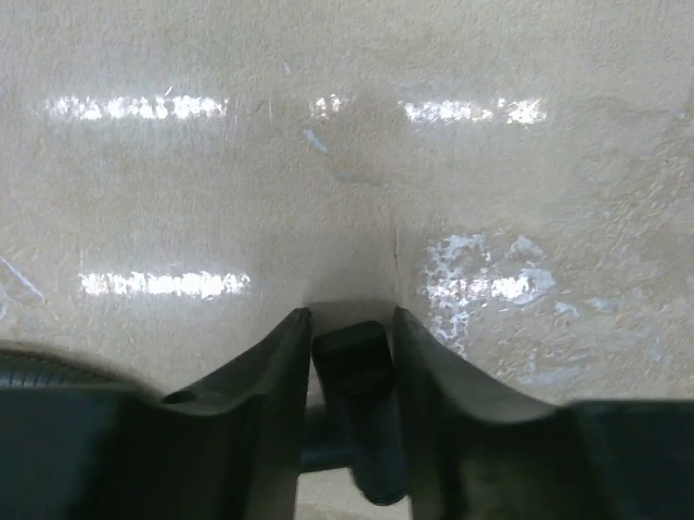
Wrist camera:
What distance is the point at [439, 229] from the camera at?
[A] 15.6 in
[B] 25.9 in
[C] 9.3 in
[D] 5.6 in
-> D
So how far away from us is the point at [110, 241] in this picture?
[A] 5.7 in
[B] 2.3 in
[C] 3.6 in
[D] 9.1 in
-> A
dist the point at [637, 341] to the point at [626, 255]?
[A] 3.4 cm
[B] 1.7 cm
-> A
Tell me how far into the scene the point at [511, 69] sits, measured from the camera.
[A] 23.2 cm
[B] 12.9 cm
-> B
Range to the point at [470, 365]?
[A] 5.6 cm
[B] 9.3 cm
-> B
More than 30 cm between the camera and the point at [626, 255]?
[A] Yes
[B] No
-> B
